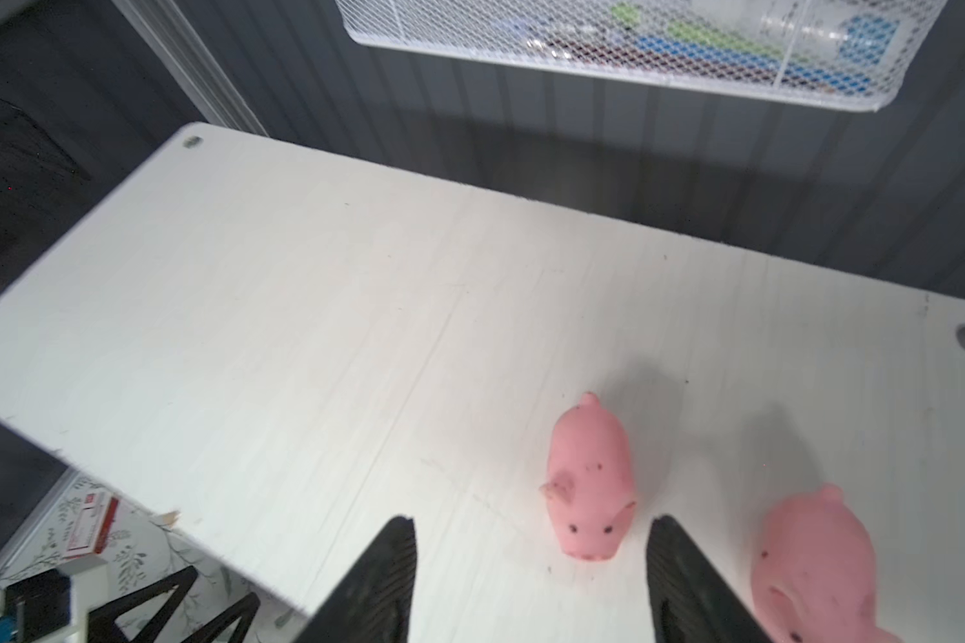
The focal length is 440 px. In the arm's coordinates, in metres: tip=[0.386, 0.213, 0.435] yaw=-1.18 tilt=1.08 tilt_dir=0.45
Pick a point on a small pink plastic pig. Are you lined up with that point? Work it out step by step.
Small pink plastic pig: pixel (591, 490)
Spot straight below the gripper: (550, 569)
Error right in the picture ≈ 0.017 m
Error up in the picture ≈ 0.019 m
Picture right, in the arm's axes = (cos(yaw), sin(yaw)) = (cos(-1.18), sin(-1.18)) = (0.381, -0.925)
Picture up, in the arm's axes = (-sin(yaw), cos(yaw)) = (0.925, 0.381)
Move = error right * picture right + error up * picture up = 0.017 * (0.381, -0.925) + 0.019 * (0.925, 0.381) = (0.024, -0.008) m
Target = tip + move = (0.386, 0.213) + (0.024, -0.008) = (0.410, 0.205) m
Length of the move = sqrt(0.024^2 + (-0.008)^2) = 0.025 m
Lined up (within 0.02 m)? 0.025 >= 0.02, so no
